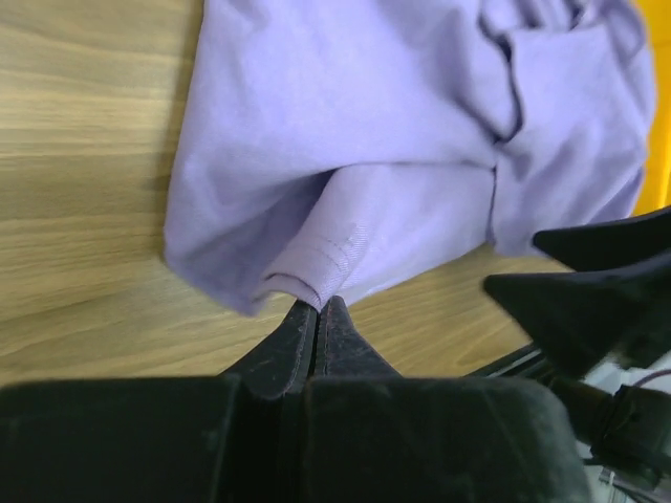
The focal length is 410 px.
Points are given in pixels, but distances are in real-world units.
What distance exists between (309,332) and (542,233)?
10.76 inches

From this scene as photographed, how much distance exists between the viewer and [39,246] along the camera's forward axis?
0.542 feet

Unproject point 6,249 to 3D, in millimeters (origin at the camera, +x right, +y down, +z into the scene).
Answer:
(-130, -3, 159)

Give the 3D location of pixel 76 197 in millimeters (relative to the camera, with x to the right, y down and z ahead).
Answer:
(-109, -25, 170)

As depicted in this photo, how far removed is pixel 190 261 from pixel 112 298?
0.123 ft

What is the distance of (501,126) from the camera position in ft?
0.932

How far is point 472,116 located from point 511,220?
0.302 ft

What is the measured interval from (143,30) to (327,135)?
9.5cm

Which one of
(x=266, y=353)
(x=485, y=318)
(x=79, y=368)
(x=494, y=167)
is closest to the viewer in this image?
(x=266, y=353)

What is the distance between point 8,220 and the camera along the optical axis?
15.8cm

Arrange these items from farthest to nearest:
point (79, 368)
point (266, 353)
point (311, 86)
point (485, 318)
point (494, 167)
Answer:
1. point (485, 318)
2. point (494, 167)
3. point (311, 86)
4. point (79, 368)
5. point (266, 353)

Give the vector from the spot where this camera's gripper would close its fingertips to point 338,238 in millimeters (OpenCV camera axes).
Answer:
(6, -24, 27)

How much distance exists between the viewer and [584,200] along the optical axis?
0.335 metres

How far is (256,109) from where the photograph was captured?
0.191 meters

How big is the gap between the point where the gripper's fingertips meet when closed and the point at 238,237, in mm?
79

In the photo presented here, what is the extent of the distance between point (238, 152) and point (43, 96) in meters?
0.077

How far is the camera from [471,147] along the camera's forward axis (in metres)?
0.284

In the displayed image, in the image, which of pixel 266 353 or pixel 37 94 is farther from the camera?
pixel 37 94

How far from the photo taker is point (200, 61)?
0.588 ft

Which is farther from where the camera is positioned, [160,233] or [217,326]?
[217,326]

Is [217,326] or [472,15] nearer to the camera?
[217,326]

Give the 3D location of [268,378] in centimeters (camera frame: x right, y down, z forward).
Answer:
(-1.3, 2.2, 7.5)

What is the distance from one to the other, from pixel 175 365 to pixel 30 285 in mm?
75

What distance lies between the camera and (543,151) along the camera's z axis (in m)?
0.314

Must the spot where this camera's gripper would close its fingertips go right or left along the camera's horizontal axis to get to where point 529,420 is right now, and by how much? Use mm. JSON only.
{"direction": "right", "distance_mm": 21}

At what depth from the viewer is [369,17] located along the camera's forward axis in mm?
223

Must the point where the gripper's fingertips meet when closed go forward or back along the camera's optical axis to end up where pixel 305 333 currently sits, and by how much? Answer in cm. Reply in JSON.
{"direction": "back", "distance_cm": 4.6}
